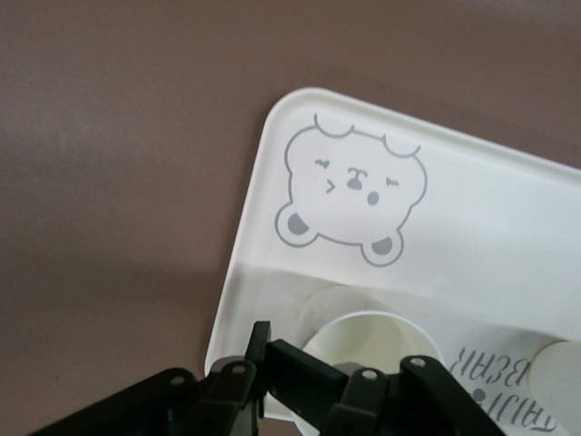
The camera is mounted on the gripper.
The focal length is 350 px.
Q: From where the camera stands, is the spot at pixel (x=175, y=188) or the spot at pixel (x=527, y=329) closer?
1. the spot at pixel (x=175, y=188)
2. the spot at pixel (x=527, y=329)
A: 1
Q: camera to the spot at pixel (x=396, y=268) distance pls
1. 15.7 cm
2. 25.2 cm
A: 2
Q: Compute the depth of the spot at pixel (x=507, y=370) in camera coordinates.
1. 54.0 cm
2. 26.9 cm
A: 2
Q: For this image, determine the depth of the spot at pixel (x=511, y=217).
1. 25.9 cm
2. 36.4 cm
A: 1
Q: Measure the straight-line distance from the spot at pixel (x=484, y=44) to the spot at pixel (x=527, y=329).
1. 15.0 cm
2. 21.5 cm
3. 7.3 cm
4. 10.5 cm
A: 2
